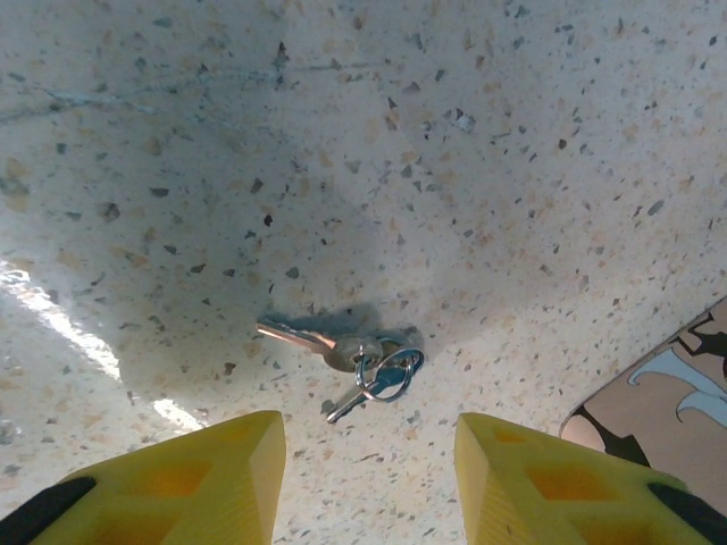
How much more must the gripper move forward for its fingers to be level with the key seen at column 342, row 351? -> Around 0.018m to go.
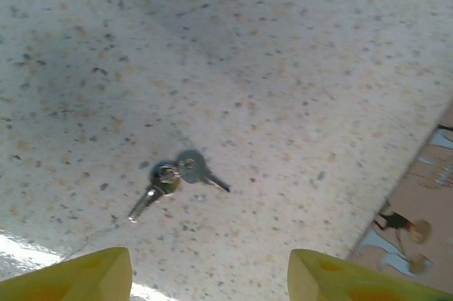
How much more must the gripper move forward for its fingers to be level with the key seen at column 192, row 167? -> Around 0.059m to go.
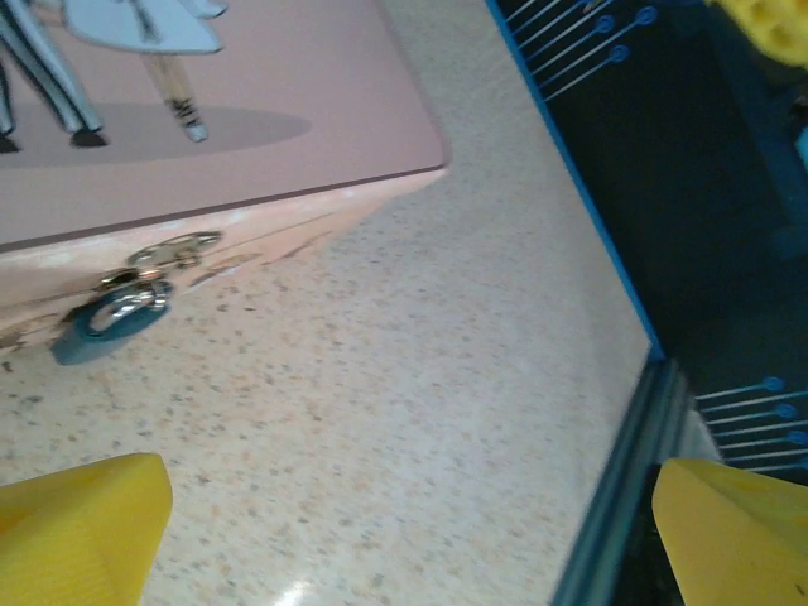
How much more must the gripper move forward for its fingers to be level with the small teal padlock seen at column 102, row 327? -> Around 0.036m to go.
